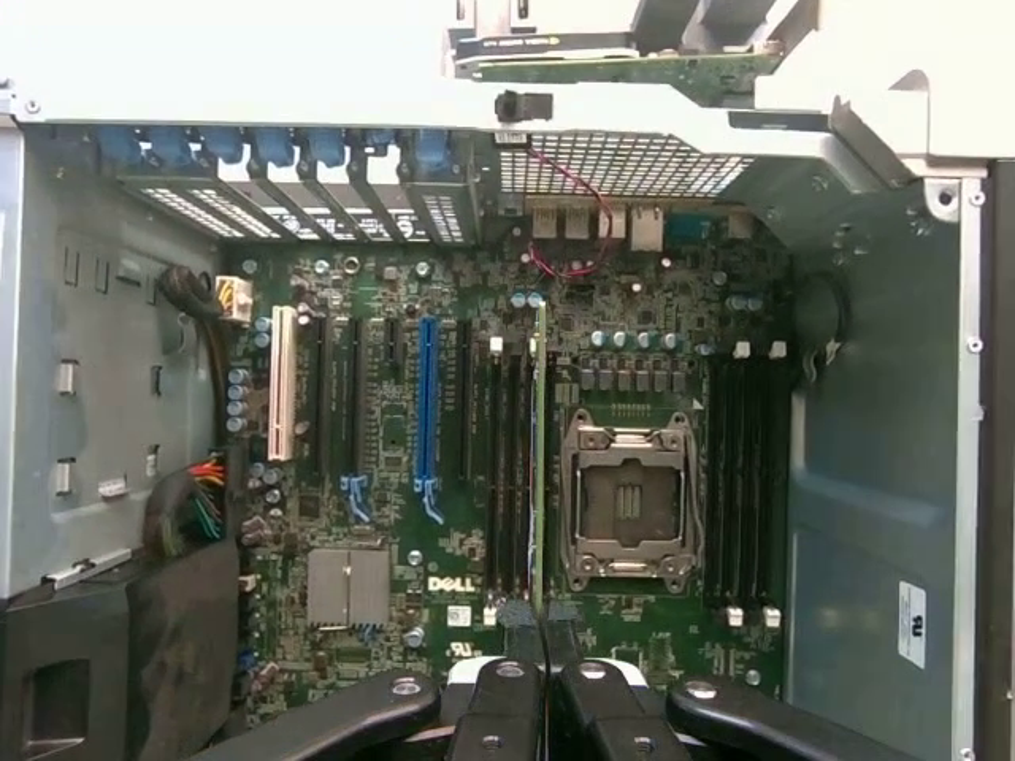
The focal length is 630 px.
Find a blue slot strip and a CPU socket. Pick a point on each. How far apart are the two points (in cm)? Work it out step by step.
Blue slot strip: at (428, 395), depth ≈ 35.0 cm
CPU socket: at (628, 484), depth ≈ 35.4 cm
Gap in the image plane ≈ 12.3 cm
Depth gap = 35.4 − 35.0 = 0.4 cm
Total distance = √(gap in the image plane² + depth gap²) = √(12.3² + 0.4²) = 12.3 cm
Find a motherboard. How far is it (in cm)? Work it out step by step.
Position in the image: (492, 428)
Edge pixels: (249, 478), (784, 452)
Size in the image = √((784 − 249)² + (478 − 452)²) = 536 px
Real size ≈ 30.5 cm
Depth = focal length × real size / size in the image = 630 × 30.5 / 536 = 35.8 cm
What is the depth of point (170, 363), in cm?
31.4
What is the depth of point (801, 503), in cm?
34.4
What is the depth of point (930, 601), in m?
0.235
